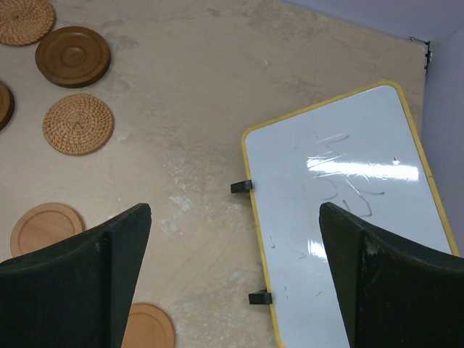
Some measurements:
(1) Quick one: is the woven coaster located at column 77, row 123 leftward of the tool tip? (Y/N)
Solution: Y
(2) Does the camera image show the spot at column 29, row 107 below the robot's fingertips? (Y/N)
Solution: N.
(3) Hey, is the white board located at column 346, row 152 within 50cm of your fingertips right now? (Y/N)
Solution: Y
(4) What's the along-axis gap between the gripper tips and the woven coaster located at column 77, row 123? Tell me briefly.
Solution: Still 24.5cm.
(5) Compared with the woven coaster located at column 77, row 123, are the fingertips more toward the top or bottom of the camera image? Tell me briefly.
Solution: The fingertips are nearer the bottom of the camera image than the woven coaster located at column 77, row 123.
